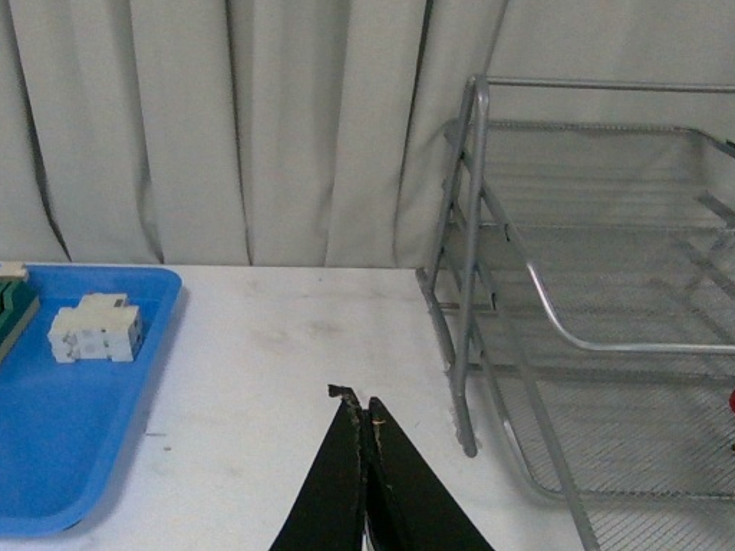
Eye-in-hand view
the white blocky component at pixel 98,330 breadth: 3.3 inches
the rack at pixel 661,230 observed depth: 23.4 inches
